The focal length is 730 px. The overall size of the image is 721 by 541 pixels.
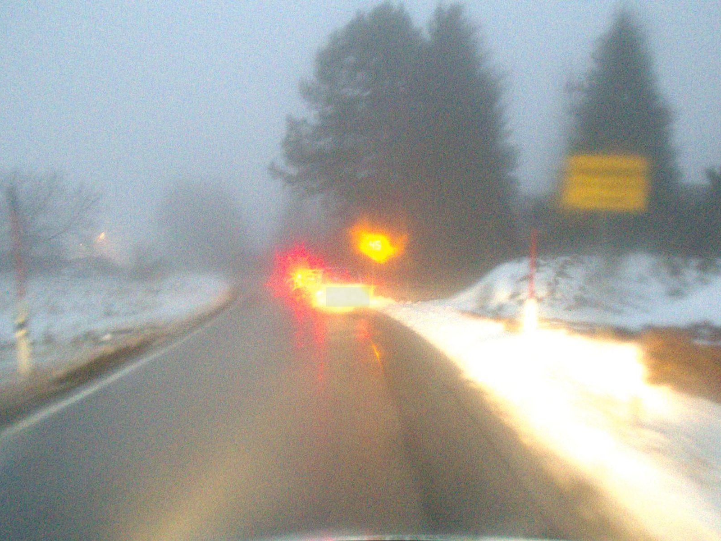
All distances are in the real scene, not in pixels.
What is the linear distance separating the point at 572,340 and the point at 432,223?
653 inches

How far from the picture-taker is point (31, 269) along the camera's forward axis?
9.49 metres

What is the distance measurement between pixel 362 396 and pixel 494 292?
12.2 m

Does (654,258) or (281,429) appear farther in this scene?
(654,258)

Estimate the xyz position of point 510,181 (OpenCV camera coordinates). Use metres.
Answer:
(1.67, -0.94, 8.03)

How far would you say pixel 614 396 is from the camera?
706 centimetres

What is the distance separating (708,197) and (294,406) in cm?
2835

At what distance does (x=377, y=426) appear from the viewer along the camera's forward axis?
6.92 metres

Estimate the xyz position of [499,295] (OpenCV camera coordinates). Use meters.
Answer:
(3.84, 0.65, 19.94)

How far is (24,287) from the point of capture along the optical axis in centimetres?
954

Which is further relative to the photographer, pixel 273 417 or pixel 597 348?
pixel 597 348

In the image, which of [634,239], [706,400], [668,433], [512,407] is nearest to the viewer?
[668,433]

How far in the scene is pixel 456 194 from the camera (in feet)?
88.2

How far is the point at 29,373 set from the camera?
31.2ft

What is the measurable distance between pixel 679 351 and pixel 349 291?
47.1 feet

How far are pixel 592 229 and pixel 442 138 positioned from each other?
6.66m

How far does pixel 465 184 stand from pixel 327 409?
20.0 metres

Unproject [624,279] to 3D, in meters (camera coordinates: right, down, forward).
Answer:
(7.98, 0.25, 21.70)

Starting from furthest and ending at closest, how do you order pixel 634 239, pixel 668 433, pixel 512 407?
pixel 634 239, pixel 512 407, pixel 668 433

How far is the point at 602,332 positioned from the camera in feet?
32.6

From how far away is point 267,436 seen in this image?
6583mm

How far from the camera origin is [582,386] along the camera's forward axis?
24.1 feet

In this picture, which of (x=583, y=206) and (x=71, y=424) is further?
(x=583, y=206)
